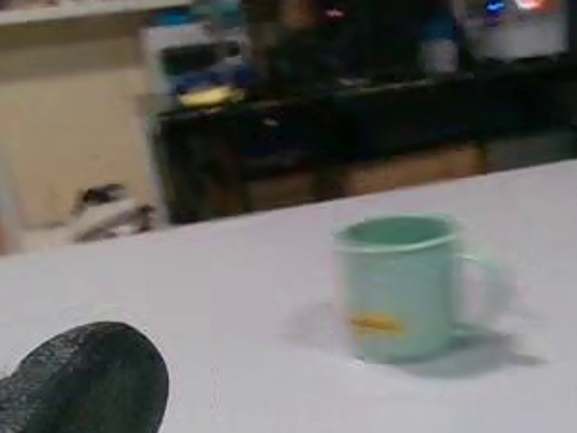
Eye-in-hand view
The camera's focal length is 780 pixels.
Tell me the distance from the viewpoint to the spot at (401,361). 53.0 centimeters
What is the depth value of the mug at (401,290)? 51.4 centimeters
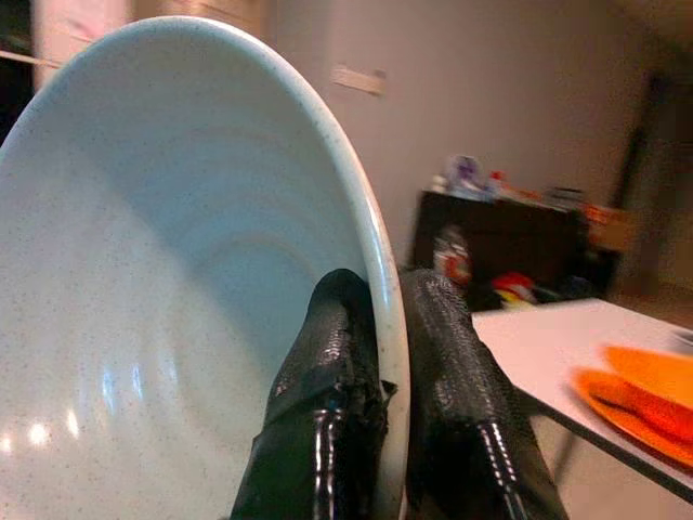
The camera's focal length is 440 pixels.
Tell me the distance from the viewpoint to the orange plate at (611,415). 53.1 centimeters
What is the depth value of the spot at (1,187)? 12.7 centimeters
